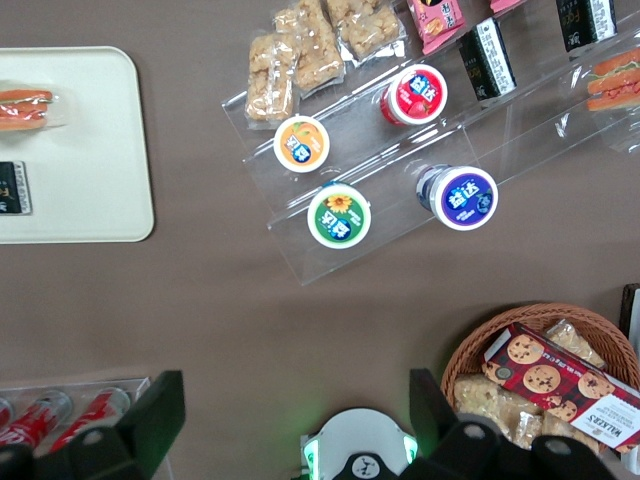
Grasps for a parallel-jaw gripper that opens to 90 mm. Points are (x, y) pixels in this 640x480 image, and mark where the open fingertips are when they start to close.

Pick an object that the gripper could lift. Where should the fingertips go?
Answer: [[267, 158], [340, 131]]

